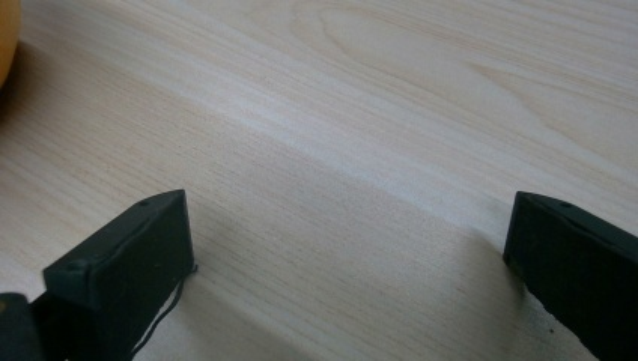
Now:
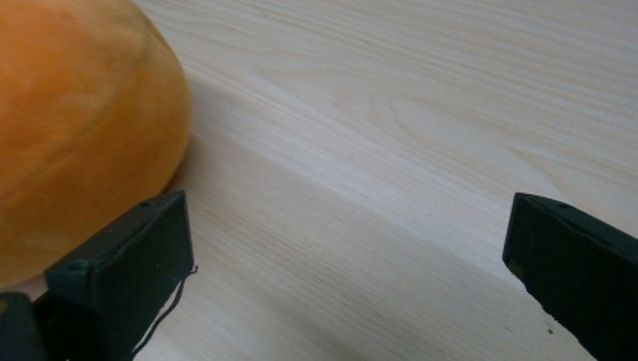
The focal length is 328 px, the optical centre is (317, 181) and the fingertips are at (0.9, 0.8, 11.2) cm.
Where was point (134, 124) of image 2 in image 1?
out of view
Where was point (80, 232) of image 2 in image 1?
out of view
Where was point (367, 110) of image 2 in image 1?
[289, 21]
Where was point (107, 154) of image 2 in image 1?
out of view
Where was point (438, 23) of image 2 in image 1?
out of view
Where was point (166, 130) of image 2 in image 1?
out of view
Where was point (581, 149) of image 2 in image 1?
[556, 64]
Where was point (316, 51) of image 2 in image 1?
out of view
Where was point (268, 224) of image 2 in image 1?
[138, 165]
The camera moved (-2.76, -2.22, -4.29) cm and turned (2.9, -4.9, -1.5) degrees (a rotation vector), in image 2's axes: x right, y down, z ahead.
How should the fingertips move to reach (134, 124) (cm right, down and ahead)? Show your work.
Match in image 1: out of view, so can't triangulate
Depth by eye: about 12.9 cm
Right of the camera = (x - centre x) * depth / focal length = (134 - 317) * 12.9 / 328 = -7.2 cm
Down from the camera = (y - centre y) * depth / focal length = (124 - 181) * 12.9 / 328 = -2.2 cm
Offset = (right, down, depth) - fingertips = (-7.2, -2.2, 12.9) - (0.9, 0.8, 11.2) = (-8.1, -3.0, 1.7) cm
Between the fingers? no
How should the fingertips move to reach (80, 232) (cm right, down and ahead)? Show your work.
Match in image 1: out of view, so can't triangulate
Depth by eye: about 11.3 cm
Right of the camera = (x - centre x) * depth / focal length = (80 - 317) * 11.3 / 328 = -8.2 cm
Down from the camera = (y - centre y) * depth / focal length = (232 - 181) * 11.3 / 328 = 1.8 cm
Offset = (right, down, depth) - fingertips = (-8.2, 1.8, 11.3) - (0.9, 0.8, 11.2) = (-9.1, 1.0, 0.1) cm
Between the fingers? no
